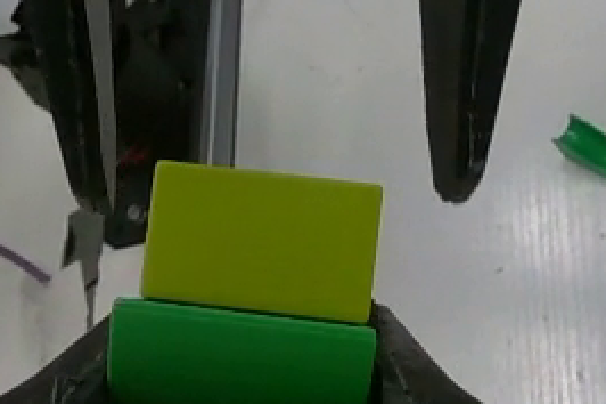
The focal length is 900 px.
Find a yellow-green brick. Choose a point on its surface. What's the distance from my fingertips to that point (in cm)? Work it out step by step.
Where the fingertips would meet: at (252, 321), depth ≈ 14.9 cm
Yellow-green brick: at (263, 243), depth ≈ 12.0 cm
Ahead = object depth − fingertip depth = 12.0 − 14.9 = -2.9 cm
Right of the fingertips ≈ 0.2 cm
Down from the fingertips ≈ -1.4 cm
Total distance = √(ahead² + right² + down²) = √((-2.9)² + 0.2² + (-1.4)²) = 3.2 cm
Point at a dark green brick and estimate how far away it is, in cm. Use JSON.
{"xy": [233, 380], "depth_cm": 11.0}
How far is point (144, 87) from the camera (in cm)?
56.8
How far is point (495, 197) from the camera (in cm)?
44.8
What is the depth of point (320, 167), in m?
0.52
